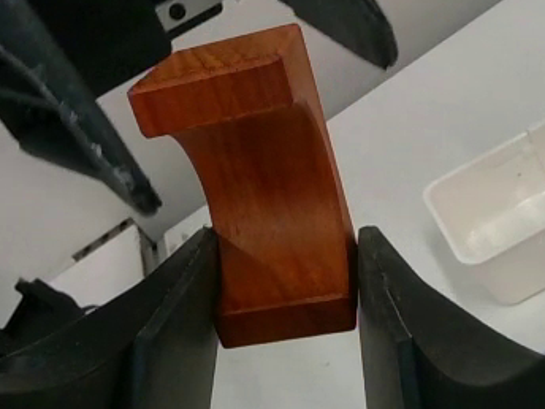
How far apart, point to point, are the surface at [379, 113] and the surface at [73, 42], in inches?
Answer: 22 inches
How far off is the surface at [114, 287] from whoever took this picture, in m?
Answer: 0.74 metres
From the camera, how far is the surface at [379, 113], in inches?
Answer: 28 inches
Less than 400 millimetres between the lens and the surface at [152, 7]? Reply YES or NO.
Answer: YES
